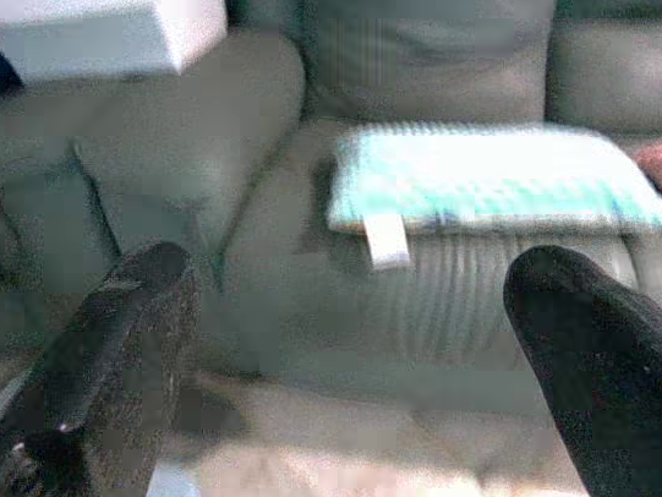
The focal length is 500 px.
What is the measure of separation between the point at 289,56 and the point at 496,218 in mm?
609

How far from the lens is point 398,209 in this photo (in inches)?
26.21

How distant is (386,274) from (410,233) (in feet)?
0.228

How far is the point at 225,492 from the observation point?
883mm

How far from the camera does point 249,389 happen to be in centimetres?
103.7

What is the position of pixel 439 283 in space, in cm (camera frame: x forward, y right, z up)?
(68.5, 14.9, -4.8)

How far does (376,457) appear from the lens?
3.038 ft

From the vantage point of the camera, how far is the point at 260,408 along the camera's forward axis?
1.004m

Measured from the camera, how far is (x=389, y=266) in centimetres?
69.5

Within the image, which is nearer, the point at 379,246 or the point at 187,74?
the point at 379,246

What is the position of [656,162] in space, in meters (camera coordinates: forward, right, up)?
(0.810, 0.529, 0.140)

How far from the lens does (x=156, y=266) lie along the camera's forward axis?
8.8cm

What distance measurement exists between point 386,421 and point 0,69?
3.163 ft

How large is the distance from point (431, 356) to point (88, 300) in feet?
2.317

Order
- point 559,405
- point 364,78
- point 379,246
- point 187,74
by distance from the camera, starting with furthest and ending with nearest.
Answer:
point 364,78 > point 187,74 > point 379,246 > point 559,405

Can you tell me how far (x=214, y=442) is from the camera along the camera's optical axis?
0.951m

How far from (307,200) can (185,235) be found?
19.1 cm

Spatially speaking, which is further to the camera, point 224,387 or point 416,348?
point 224,387

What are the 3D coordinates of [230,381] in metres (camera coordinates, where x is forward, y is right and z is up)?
(1.056, -0.211, -0.280)

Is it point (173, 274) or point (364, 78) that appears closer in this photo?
point (173, 274)

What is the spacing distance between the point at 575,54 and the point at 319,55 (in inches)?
20.80

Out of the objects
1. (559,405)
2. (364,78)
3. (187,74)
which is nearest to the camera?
(559,405)

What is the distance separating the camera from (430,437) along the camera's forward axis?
95.4 cm
